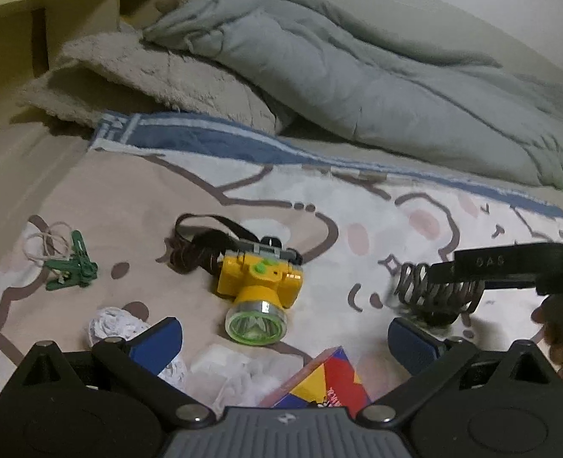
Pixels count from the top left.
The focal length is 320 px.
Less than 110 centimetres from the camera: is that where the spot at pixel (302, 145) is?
yes

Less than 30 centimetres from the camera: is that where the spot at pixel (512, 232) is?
no

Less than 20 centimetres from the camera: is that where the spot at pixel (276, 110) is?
no

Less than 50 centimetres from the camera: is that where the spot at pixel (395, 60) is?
no

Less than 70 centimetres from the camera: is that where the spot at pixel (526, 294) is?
yes

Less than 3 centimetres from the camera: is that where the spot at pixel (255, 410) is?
no

